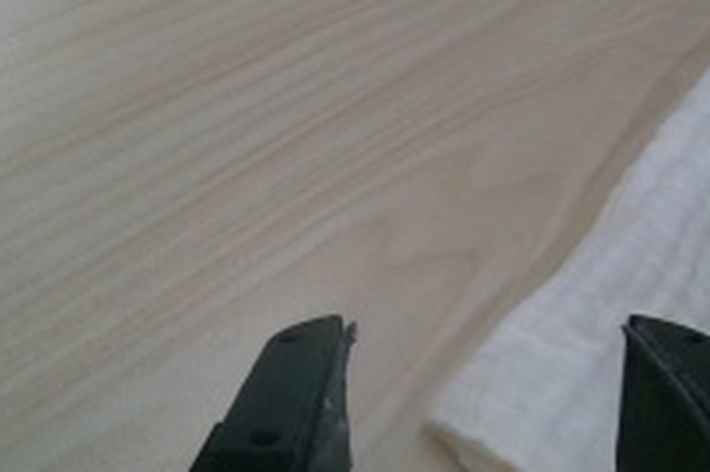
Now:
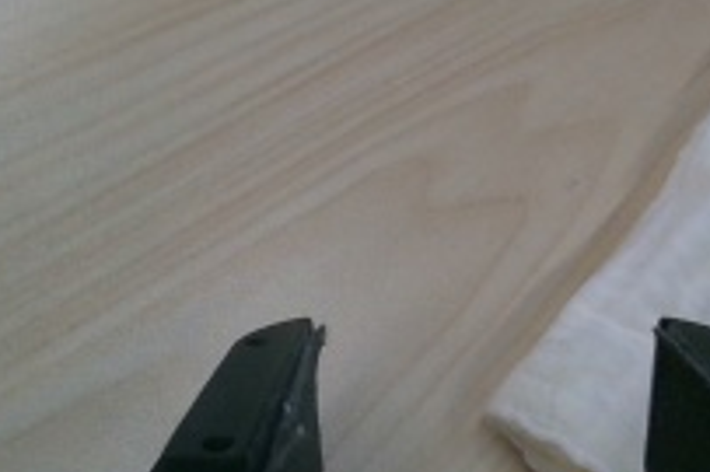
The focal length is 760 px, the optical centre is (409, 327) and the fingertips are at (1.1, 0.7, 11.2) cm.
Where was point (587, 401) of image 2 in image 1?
[510, 405]
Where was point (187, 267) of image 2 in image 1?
[169, 327]
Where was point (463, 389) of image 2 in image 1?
[412, 420]
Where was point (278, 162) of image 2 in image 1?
[250, 228]
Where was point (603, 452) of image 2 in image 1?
[525, 450]
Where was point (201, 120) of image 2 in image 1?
[180, 193]
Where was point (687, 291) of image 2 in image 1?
[605, 314]
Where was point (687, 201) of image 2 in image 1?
[610, 234]
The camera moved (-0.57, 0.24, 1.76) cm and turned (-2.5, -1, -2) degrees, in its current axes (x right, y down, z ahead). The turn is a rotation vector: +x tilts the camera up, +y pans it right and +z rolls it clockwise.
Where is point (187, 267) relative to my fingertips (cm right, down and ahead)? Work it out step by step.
In image 1: (169, 327)
Lens distortion: small
Corrected for the turn = (169, 327) rotated by (2.5, 1, 2) degrees = (184, 286)
Parallax in y = 286 − 267 = 19 px
Pixels from centre = 286 − 327 = -41 px
Depth = (focal length × move down − pixels from centre × move ahead) / parallax = (760 × 0.24 − (-41) × 1.76) / 19 = (182.4 − (-72.16)) / 19 = 254.56 / 19 = 13.4 cm
Right of the camera = (x − centre x) × depth / focal length = (187 − 409) × 13.4 / 760 = -3.9 cm
Down from the camera = (y − centre y) × depth / focal length = (267 − 327) × 13.4 / 760 = -1.1 cm
From the fingertips = (right, down, depth) − fingertips = (-3.9, -1.1, 13.4) − (1.1, 0.7, 11.2) = (-5.0, -1.8, 2.2) cm
Between the fingers? no
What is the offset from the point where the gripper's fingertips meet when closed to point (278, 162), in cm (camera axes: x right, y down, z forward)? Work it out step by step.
In image 1: (250, 228)
Lens distortion: small
Corrected for the turn = (250, 228) rotated by (2.5, 1, 2) degrees = (267, 189)
Parallax in y = 189 − 162 = 27 px
Pixels from centre = 189 − 327 = -138 px
Depth = (focal length × move down − pixels from centre × move ahead) / parallax = (760 × 0.24 − (-138) × 1.76) / 27 = (182.4 − (-242.88)) / 27 = 425.28 / 27 = 15.8 cm
Right of the camera = (x − centre x) × depth / focal length = (278 − 409) × 15.8 / 760 = -2.7 cm
Down from the camera = (y − centre y) × depth / focal length = (162 − 327) × 15.8 / 760 = -3.4 cm
From the fingertips = (right, down, depth) − fingertips = (-2.7, -3.4, 15.8) − (1.1, 0.7, 11.2) = (-3.8, -4.1, 4.6) cm
Between the fingers? no
